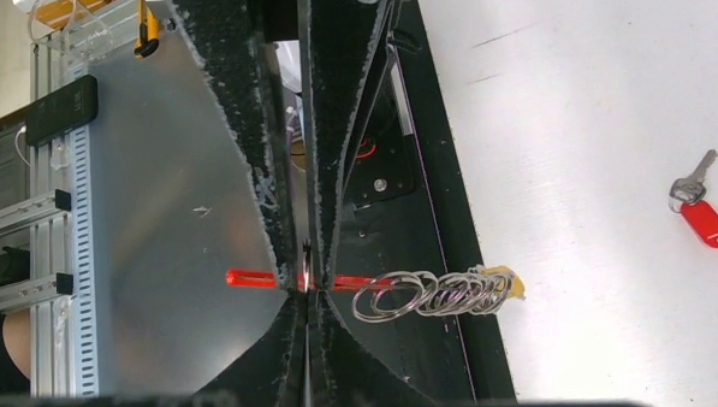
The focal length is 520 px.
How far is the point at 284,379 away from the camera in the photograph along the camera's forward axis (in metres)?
0.08

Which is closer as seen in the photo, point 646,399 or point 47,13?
point 646,399

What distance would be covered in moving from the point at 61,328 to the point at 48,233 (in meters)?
0.15

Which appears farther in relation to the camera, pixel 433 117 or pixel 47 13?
pixel 47 13

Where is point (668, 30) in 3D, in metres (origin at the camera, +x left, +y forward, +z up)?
(-0.288, 0.522, 0.161)

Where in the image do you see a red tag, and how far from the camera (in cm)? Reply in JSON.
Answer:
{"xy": [699, 208], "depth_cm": 47.0}

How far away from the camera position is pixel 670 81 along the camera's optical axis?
0.51 meters

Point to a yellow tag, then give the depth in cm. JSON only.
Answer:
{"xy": [506, 283], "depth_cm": 50.0}

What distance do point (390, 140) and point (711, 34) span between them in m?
0.31

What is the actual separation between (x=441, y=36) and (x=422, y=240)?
0.753ft

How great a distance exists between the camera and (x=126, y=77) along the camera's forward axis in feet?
2.44

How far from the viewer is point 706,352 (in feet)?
1.45

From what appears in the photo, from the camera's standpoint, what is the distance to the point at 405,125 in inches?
23.08

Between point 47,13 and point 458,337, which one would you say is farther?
point 47,13

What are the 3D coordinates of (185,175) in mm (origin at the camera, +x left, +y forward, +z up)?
(227, 665, 37)

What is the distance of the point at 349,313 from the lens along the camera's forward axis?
21.41 inches

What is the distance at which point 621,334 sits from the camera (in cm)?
46.5

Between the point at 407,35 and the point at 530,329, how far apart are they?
34.5 cm

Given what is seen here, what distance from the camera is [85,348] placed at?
0.65m
